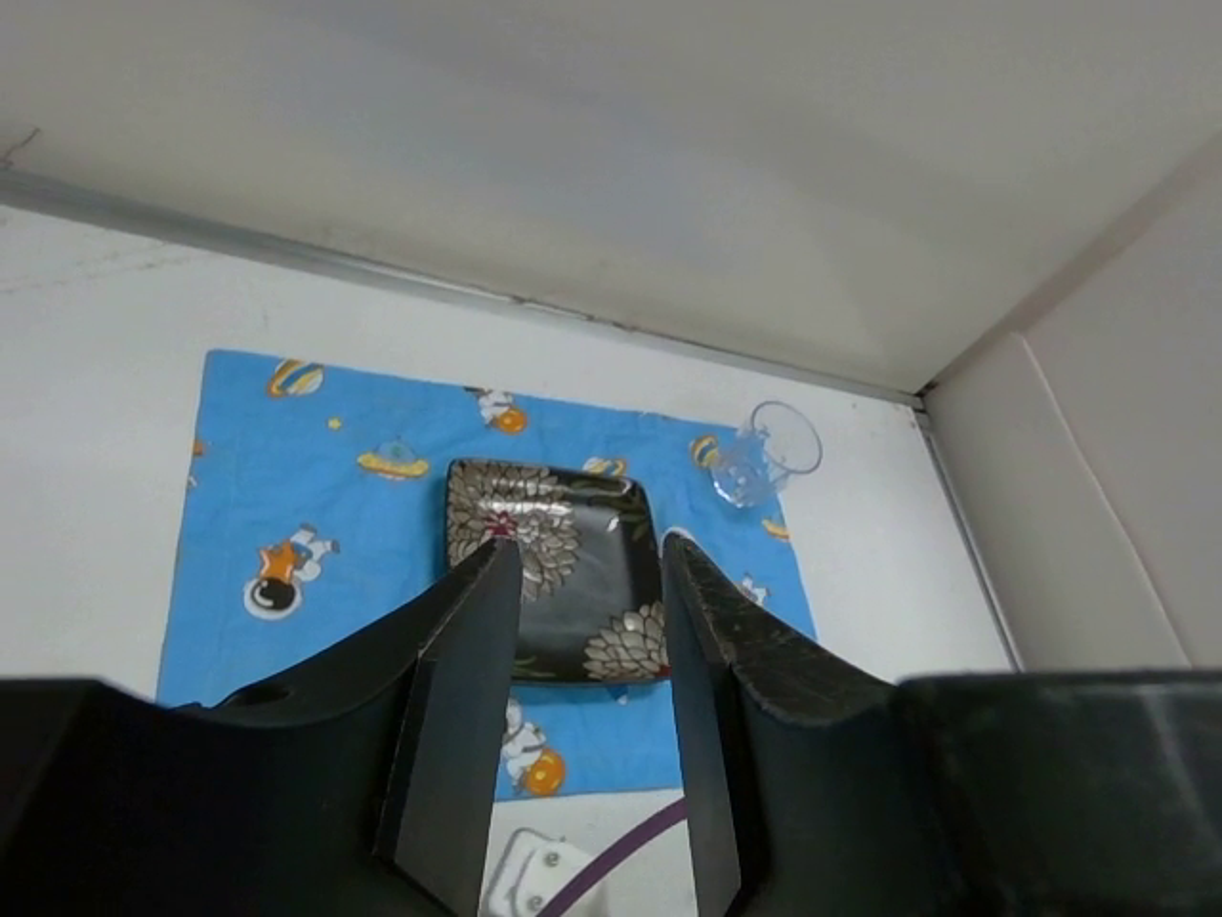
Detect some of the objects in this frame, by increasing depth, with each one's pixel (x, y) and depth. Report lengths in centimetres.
- blue patterned placemat: [316, 499]; 57.6 cm
- black floral square plate: [592, 610]; 62.1 cm
- clear glass cup: [776, 444]; 76.6 cm

